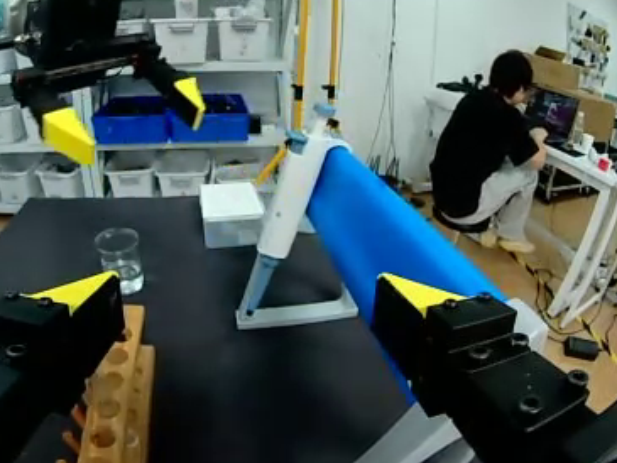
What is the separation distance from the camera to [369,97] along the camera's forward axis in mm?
2473

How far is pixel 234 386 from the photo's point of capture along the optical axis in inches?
14.94

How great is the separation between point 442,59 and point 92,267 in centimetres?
283.3

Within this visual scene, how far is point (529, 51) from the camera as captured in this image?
2681 millimetres

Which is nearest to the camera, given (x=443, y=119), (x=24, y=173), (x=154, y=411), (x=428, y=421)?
(x=428, y=421)

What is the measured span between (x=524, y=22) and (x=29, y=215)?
380.8cm

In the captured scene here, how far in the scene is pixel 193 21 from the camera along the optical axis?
139.2cm

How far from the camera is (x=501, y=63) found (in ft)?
4.234

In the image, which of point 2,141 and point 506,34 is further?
point 506,34

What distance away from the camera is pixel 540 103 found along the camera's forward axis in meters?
1.683

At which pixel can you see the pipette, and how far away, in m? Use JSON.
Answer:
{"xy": [286, 201], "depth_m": 0.304}

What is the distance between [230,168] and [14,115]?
1376 mm

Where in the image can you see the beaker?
(117, 257)

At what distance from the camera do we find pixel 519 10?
8.014 ft

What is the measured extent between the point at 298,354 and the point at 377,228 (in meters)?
0.272

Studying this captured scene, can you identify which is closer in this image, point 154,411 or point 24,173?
point 154,411

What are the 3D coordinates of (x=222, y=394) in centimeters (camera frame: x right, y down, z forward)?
(-8.7, 18.9, 36.6)

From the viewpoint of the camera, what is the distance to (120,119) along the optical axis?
1568 millimetres

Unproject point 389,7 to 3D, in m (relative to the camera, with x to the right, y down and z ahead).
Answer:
(0.650, -1.557, 2.163)
